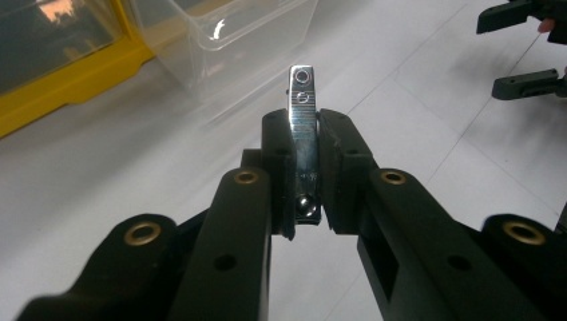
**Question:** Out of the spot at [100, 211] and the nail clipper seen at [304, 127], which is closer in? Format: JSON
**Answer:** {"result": "nail clipper seen at [304, 127]"}

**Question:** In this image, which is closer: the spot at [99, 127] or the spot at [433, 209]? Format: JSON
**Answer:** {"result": "spot at [433, 209]"}

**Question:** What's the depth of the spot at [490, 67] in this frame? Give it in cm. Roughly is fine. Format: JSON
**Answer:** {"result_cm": 33}

